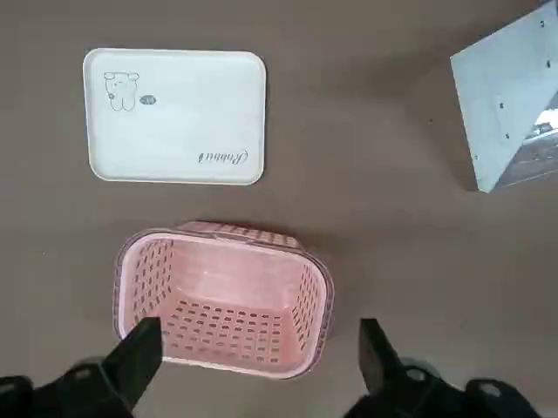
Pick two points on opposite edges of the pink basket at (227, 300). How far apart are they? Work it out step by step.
Actual span ≈ 29.9 cm
Edge pixels: (115, 280), (331, 314)
Apparent span = √((331 − 115)² + (314 − 280)²) = 219 px
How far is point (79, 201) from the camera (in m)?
0.617
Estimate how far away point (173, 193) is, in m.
0.612
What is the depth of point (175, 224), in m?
0.623
